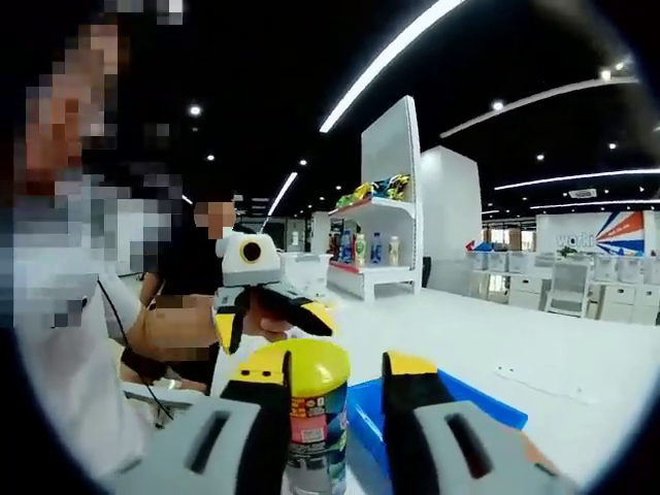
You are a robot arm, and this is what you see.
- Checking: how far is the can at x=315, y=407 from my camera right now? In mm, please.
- Roughly 106mm.
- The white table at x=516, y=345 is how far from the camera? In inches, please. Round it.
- Roughly 17in.
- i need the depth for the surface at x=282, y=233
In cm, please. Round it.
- Roughly 572cm.
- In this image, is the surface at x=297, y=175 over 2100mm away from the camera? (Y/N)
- Y.
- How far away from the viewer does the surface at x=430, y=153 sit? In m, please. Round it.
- Roughly 2.81m.
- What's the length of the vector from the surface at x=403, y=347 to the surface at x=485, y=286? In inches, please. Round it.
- Roughly 96in.
